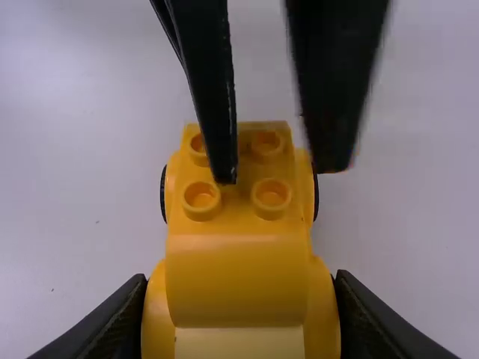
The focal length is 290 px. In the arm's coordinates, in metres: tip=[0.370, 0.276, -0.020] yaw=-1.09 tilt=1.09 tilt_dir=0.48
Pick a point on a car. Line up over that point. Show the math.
Car: pixel (237, 270)
Spot straight below the gripper: (242, 290)
Gap right in the picture ≈ -0.001 m
Gap up in the picture ≈ -0.004 m
Picture right, in the arm's axes = (cos(yaw), sin(yaw)) = (cos(-1.09), sin(-1.09)) = (0.462, -0.887)
Picture up, in the arm's axes = (-sin(yaw), cos(yaw)) = (0.887, 0.462)
Move = gap right * picture right + gap up * picture up = -0.001 * (0.462, -0.887) + (-0.004) * (0.887, 0.462) = (-0.004, -0.001) m
Goal = tip + move = (0.370, 0.276) + (-0.004, -0.001) = (0.366, 0.275) m
Length of the move = sqrt((-0.004)^2 + (-0.001)^2) = 0.004 m
Lined up before the move (within 0.02 m)? 0.004 < 0.02, so yes
